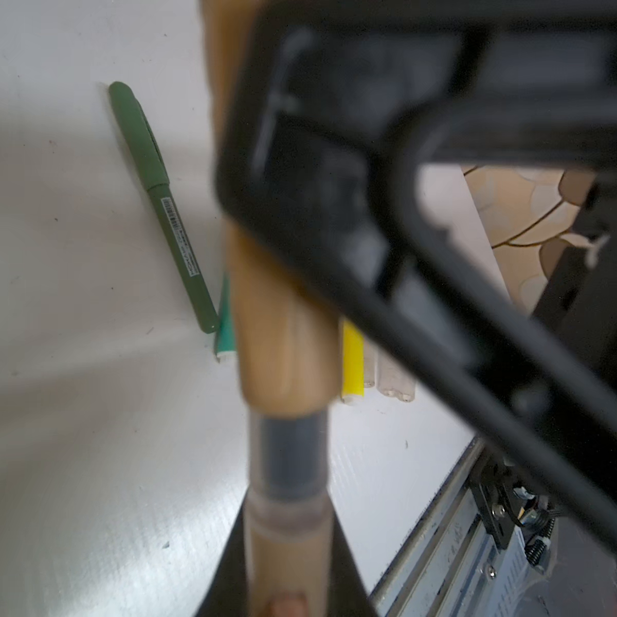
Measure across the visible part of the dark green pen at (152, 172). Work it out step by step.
Physical size ~ 13.6 cm
Opposite edges: (116, 82), (215, 329)
Size in the image = sqrt((215 - 116)**2 + (329 - 82)**2) = 266 px
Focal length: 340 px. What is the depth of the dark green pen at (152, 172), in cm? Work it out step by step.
Depth = focal length * physical size / size in the image = 340 * 13.6 / 266 = 17.4 cm
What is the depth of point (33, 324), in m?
0.141
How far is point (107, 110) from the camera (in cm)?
18.7
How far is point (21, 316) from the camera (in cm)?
13.9
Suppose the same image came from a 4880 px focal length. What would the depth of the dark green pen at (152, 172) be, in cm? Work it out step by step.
Depth = focal length * physical size / size in the image = 4880 * 13.6 / 266 = 249.5 cm
